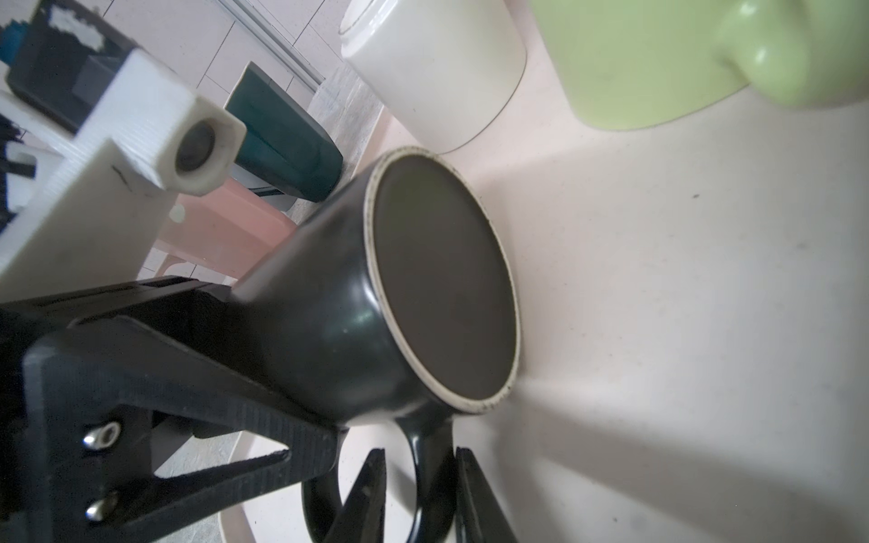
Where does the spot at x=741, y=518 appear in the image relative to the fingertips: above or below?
below

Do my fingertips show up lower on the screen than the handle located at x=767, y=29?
yes

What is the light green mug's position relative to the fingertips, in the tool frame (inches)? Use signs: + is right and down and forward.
[3.0, -4.2, 2.2]

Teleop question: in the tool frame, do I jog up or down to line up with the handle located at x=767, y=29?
up

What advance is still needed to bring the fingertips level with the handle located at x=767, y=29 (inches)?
1.6

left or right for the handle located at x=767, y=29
right

